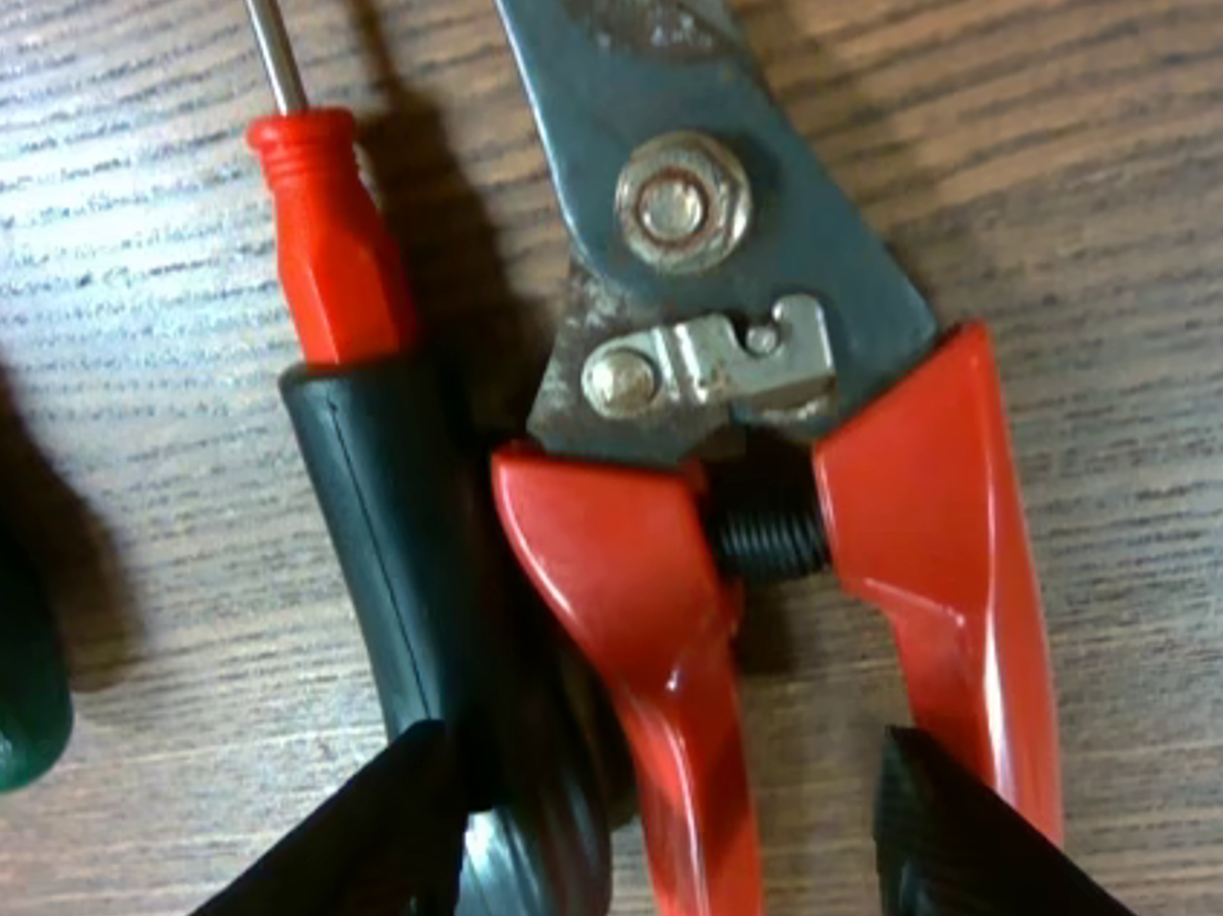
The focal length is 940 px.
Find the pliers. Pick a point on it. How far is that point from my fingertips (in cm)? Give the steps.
Where the fingertips would meet: pixel (666, 768), depth ≈ 9.5 cm
Pliers: pixel (750, 316), depth ≈ 8.6 cm
Ahead = object depth − fingertip depth = 8.6 − 9.5 = -0.9 cm
Right of the fingertips ≈ 0.8 cm
Down from the fingertips ≈ -4.5 cm
Straight-line distance = √(ahead² + right² + down²) = √((-0.9)² + 0.8² + (-4.5)²) = 4.7 cm
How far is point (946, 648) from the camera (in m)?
0.088
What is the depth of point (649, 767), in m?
0.097
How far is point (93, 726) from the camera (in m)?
0.131
